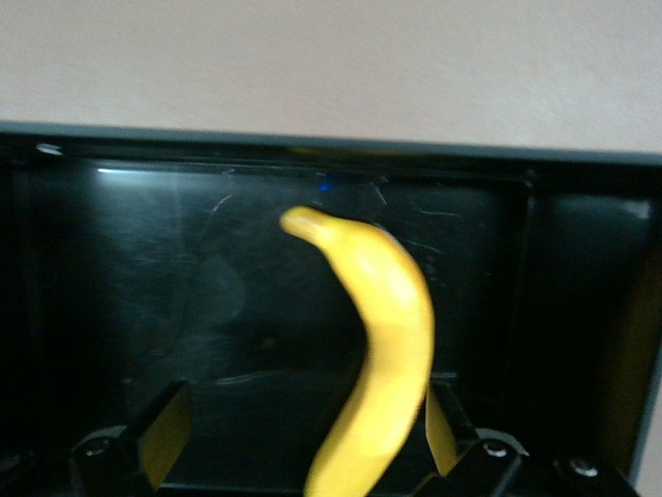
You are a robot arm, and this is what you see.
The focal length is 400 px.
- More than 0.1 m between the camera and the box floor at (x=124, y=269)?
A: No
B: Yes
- B: Yes
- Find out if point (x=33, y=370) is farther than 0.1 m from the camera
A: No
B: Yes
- B: Yes
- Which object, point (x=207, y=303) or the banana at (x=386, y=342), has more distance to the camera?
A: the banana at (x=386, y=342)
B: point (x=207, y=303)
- B: point (x=207, y=303)
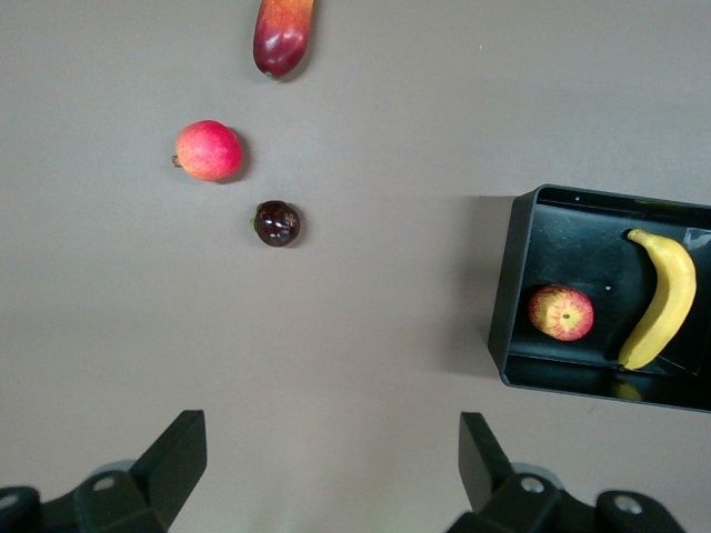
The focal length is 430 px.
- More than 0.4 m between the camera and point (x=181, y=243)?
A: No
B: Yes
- B: Yes
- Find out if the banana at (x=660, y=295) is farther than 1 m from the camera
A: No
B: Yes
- A: No
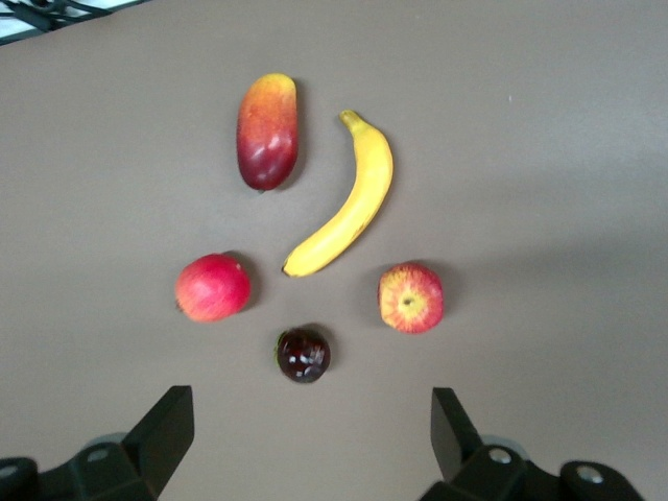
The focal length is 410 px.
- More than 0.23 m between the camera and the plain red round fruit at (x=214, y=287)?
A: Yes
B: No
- A: Yes
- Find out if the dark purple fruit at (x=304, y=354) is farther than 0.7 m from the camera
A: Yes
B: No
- B: No
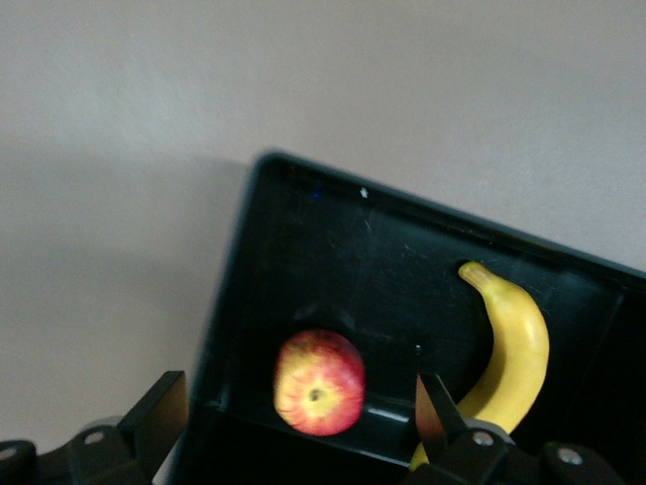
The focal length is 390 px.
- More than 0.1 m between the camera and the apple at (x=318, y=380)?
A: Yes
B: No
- A: Yes
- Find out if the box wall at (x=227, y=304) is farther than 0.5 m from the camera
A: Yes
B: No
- B: No
